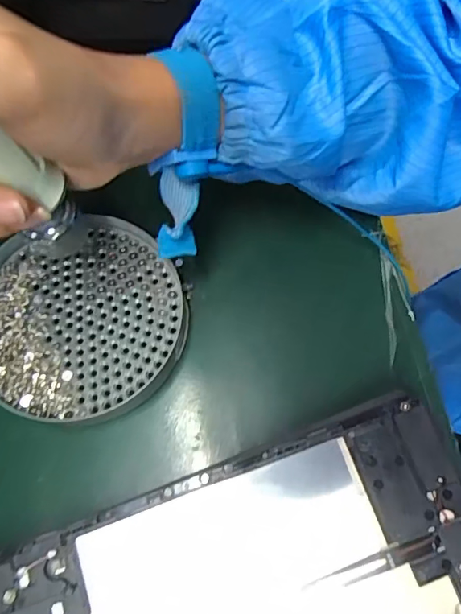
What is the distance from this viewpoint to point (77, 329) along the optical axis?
27.4 centimetres

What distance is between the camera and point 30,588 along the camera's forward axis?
0.22 m

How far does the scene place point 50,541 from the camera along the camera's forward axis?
0.723 ft

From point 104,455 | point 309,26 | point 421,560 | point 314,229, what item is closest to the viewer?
point 421,560

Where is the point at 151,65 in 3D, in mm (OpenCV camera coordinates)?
(-32, -99, 210)

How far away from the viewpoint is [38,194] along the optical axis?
198 mm

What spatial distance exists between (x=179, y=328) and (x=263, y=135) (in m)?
0.11

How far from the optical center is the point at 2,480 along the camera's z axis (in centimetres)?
25.9

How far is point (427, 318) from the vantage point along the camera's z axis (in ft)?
1.33

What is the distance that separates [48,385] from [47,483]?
51mm

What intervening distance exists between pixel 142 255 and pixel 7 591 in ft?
0.58

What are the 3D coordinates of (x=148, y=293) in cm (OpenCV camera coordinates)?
(-4.5, -0.7, 27.9)

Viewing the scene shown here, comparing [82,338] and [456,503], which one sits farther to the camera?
[82,338]

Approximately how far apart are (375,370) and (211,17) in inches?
7.59

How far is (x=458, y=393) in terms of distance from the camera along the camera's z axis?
1.070 ft

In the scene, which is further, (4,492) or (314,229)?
(314,229)

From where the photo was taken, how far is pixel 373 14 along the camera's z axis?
231 mm

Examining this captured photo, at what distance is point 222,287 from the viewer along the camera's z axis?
295 millimetres

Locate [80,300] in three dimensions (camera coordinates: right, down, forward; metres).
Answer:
(-0.083, -0.003, 0.279)

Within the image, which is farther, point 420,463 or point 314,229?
point 314,229

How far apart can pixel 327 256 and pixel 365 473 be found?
0.13 metres

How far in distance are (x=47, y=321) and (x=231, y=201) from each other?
12.5 centimetres

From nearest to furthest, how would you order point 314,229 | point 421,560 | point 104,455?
point 421,560
point 104,455
point 314,229
